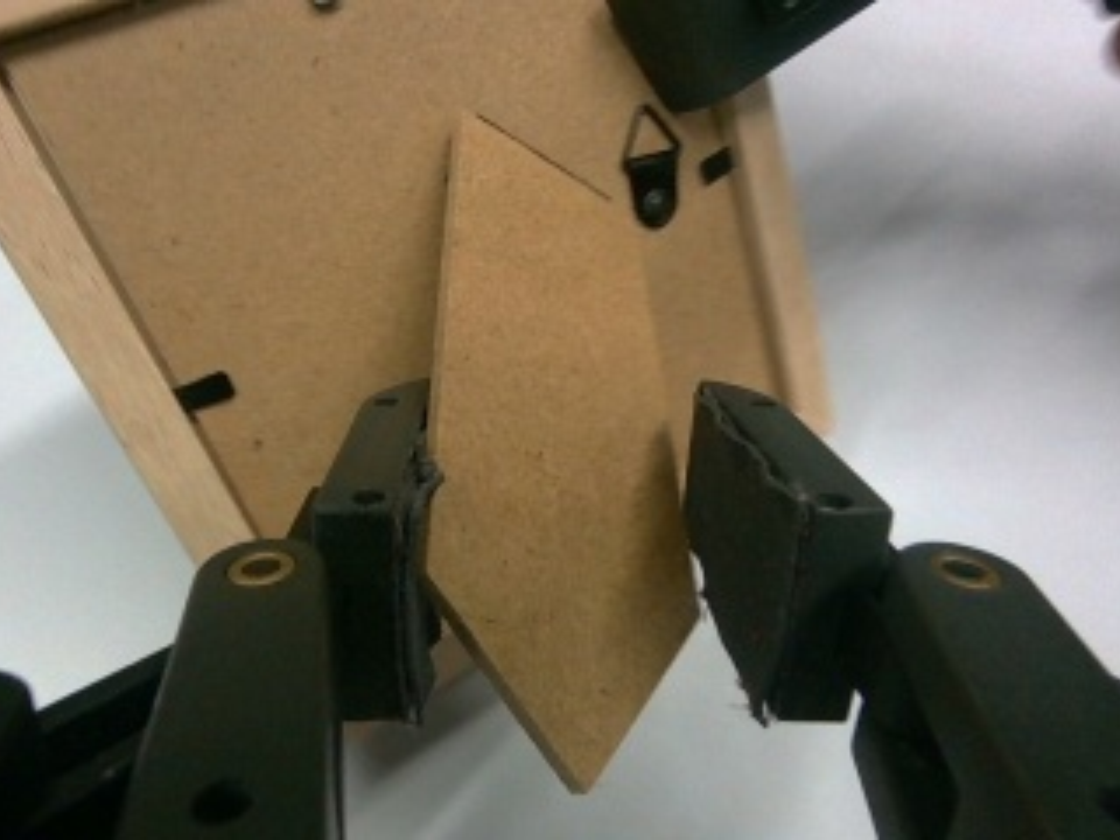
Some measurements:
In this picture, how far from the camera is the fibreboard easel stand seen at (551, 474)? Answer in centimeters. 8.5
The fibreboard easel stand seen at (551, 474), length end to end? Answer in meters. 0.085
